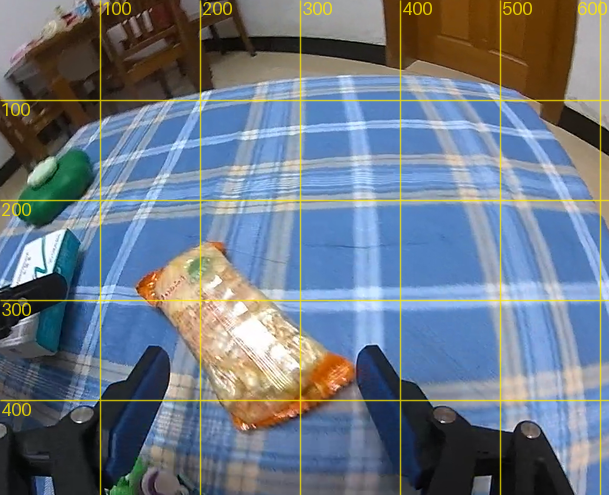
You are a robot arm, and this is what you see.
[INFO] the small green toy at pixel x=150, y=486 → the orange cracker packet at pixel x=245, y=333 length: 76 mm
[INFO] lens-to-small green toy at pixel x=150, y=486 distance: 90 mm
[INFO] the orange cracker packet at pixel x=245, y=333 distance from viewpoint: 125 mm
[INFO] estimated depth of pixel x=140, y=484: 90 mm
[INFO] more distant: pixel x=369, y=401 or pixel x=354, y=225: pixel x=354, y=225
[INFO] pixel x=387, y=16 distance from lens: 1350 mm
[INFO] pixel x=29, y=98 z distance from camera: 1516 mm
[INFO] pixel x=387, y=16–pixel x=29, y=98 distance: 2409 mm
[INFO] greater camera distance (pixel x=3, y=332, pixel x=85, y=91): pixel x=85, y=91
